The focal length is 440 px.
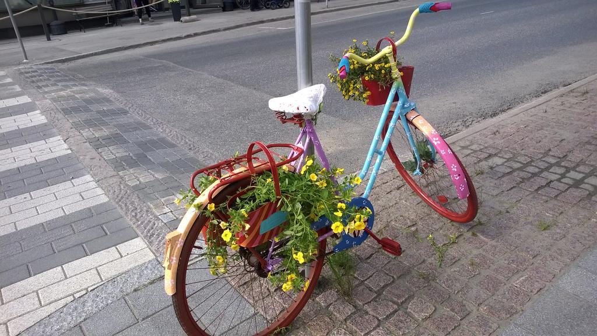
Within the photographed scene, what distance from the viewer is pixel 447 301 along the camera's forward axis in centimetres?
268

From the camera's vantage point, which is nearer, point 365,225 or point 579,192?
point 365,225

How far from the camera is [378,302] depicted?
2697 millimetres

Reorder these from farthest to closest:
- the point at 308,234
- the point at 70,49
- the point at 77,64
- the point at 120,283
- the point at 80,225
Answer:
the point at 70,49 > the point at 77,64 > the point at 80,225 > the point at 120,283 > the point at 308,234

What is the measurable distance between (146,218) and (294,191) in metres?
1.97

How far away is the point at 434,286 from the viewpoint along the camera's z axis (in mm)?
2811

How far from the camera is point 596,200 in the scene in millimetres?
3668

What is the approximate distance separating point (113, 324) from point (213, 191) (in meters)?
1.15

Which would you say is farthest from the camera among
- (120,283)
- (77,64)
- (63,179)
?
(77,64)

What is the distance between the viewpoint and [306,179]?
233 centimetres

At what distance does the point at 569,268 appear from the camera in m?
2.91

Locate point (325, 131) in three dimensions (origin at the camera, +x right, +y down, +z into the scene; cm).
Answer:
(35, -46, 563)

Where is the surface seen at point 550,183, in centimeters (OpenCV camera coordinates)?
(227, 14, 397)

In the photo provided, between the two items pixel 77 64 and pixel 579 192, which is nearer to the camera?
pixel 579 192

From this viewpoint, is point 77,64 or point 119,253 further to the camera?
point 77,64

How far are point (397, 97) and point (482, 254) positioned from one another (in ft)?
4.14

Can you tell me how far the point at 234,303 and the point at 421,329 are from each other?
1134 millimetres

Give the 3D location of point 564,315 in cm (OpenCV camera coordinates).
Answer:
(154, 86, 255)

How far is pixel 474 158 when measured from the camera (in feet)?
14.9

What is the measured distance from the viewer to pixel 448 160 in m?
2.97

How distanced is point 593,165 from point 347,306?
3119 mm

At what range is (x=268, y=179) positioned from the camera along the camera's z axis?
223 cm

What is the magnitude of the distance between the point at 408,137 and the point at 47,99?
6.36 meters
